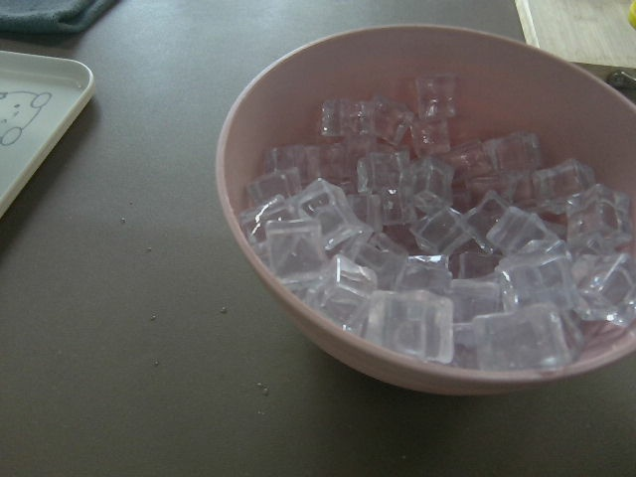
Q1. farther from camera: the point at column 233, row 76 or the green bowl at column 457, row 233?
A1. No green bowl visible.

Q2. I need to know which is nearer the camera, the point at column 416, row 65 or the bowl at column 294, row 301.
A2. bowl at column 294, row 301

